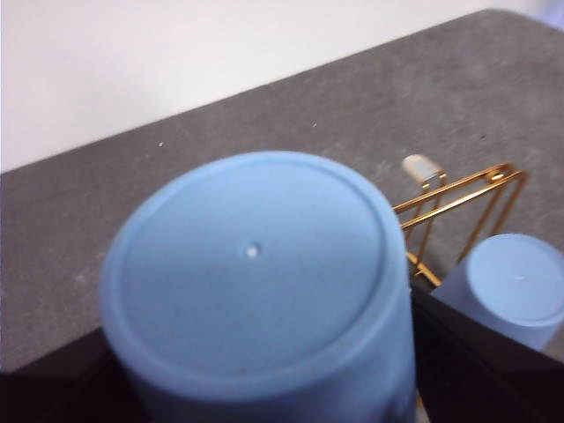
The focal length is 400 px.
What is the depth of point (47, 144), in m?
0.524
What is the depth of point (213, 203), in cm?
9.0
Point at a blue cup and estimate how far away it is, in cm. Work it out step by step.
Location: (256, 293)
Opposite edges: (100, 287), (407, 287)
Span in the image = 407 - 100 = 307 px
Real span ~ 5.9 cm
Distance from the camera = focal length * real span / span in the image = 400 * 5.9 / 307 = 7.7 cm
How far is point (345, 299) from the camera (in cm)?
7.2
